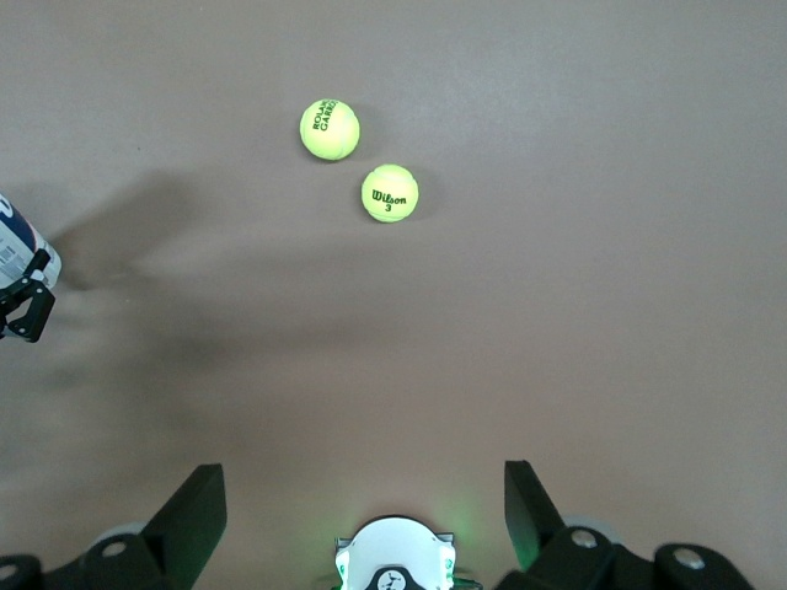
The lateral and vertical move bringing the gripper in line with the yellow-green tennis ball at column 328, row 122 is 6 cm left and 21 cm up.
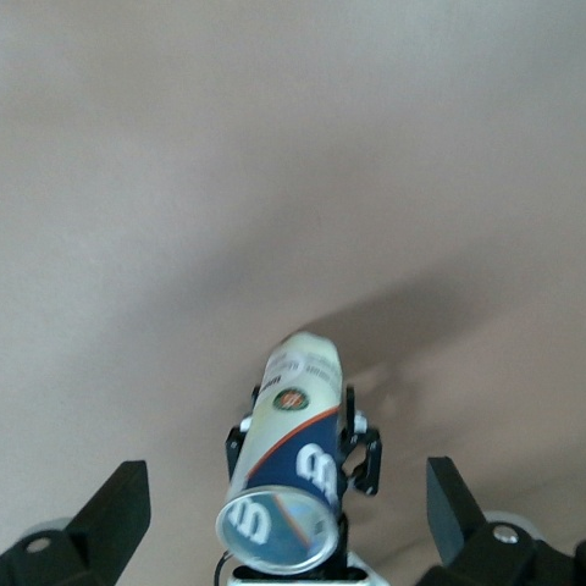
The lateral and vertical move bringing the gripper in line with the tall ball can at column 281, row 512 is 1 cm left and 8 cm down.
